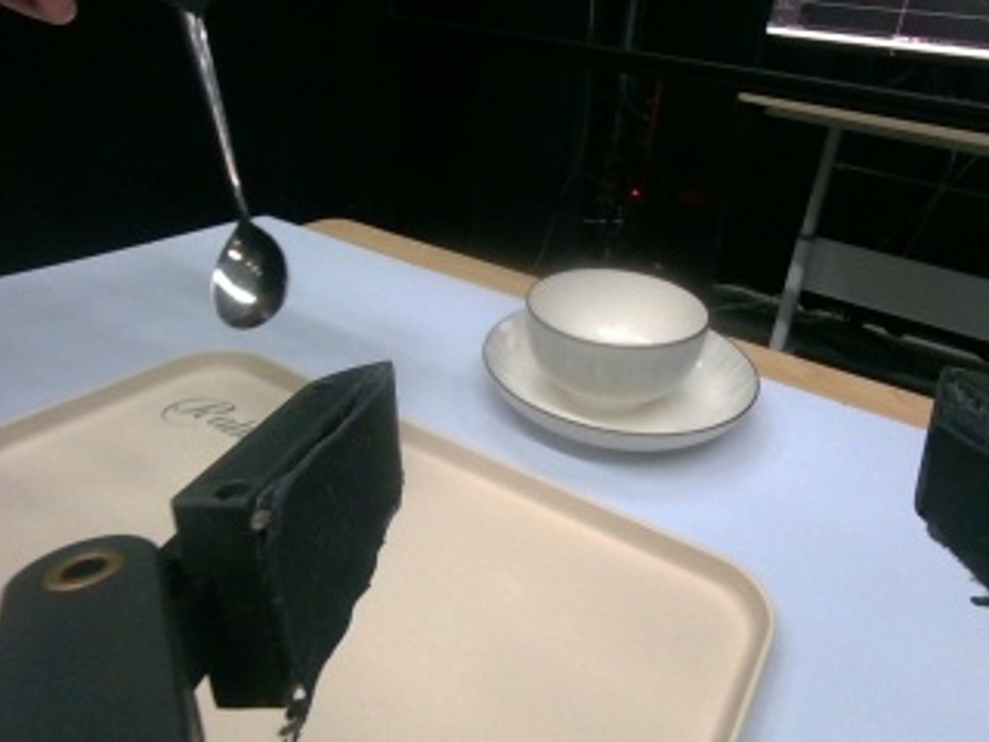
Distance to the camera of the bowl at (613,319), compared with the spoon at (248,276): farther.
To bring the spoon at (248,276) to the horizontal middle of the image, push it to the right.
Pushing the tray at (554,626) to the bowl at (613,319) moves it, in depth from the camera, farther
